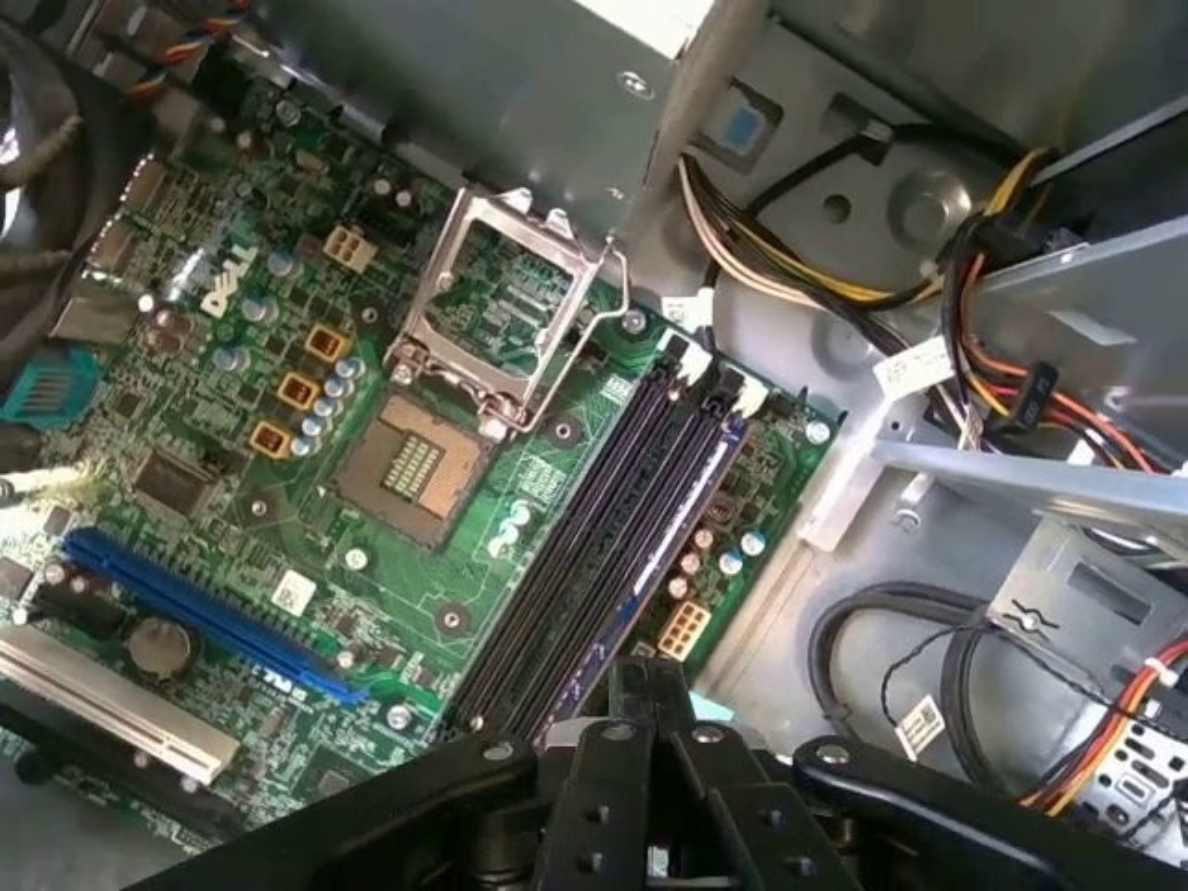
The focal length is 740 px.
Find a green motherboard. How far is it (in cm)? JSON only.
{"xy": [266, 249], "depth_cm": 23.9}
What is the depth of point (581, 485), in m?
0.241
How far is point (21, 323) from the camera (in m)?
0.186
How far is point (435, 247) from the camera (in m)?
0.222
